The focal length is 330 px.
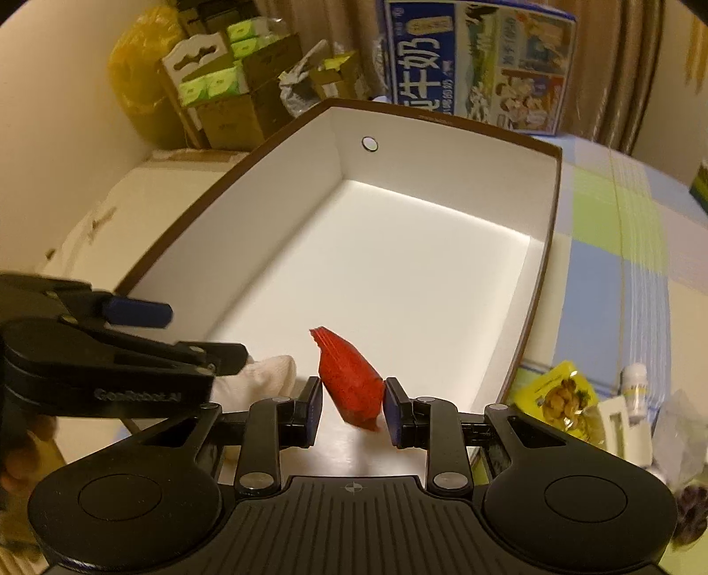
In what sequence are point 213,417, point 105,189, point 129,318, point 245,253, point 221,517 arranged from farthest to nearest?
1. point 105,189
2. point 245,253
3. point 129,318
4. point 213,417
5. point 221,517

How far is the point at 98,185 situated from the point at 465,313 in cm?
156.9

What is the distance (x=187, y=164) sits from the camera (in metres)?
1.07

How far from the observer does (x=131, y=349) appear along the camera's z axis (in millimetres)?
109

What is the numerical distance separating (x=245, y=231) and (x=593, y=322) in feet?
1.11

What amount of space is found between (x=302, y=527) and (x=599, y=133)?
1.54 meters

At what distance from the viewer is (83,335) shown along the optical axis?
0.09 metres

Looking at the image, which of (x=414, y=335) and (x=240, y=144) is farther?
(x=240, y=144)

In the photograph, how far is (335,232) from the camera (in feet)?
1.14

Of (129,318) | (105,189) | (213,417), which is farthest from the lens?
(105,189)

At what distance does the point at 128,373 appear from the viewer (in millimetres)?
87

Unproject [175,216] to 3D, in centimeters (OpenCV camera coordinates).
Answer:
(-55.5, -27.6, 89.4)

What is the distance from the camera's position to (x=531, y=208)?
0.28 m

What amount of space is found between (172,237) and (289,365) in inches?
5.16

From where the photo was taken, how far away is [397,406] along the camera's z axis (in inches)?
4.05

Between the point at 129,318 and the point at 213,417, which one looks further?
the point at 129,318

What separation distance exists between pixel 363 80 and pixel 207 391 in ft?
3.74

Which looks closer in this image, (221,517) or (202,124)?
(221,517)

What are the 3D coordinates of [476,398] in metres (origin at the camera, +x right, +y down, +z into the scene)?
(0.093, 0.071, 0.233)

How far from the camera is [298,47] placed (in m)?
0.96

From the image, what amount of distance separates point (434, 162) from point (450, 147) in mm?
28

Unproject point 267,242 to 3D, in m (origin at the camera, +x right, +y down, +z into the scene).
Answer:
(-0.088, -0.063, 0.321)

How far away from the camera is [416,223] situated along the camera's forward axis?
0.34 metres
